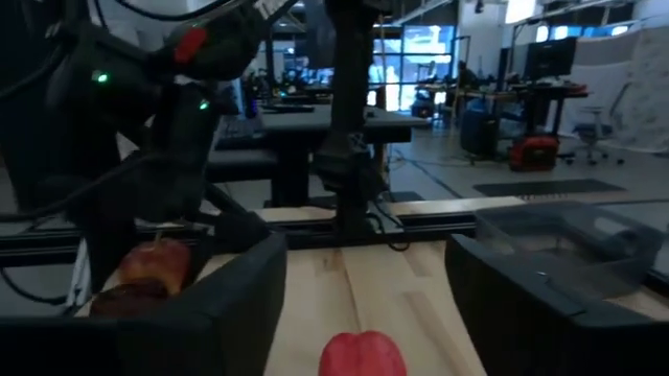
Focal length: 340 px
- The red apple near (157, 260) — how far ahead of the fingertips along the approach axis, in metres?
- ~0.218 metres
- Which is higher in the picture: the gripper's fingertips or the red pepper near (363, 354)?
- the gripper's fingertips
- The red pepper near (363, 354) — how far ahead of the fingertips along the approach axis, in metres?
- ~0.096 metres
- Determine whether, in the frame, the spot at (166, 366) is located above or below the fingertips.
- below
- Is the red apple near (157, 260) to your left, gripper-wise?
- yes
